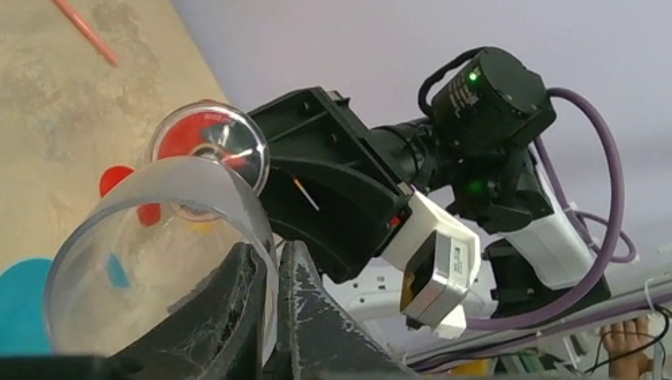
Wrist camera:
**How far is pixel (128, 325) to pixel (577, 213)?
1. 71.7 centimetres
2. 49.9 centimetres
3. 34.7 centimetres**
2.

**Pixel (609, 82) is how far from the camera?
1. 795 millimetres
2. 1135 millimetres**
1.

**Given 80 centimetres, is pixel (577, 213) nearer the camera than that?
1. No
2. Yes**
2.

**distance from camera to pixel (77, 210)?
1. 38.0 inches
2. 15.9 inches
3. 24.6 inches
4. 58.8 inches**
3.

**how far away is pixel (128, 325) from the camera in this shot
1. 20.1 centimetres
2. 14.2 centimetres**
2.

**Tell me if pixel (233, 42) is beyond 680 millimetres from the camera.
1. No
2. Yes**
2.

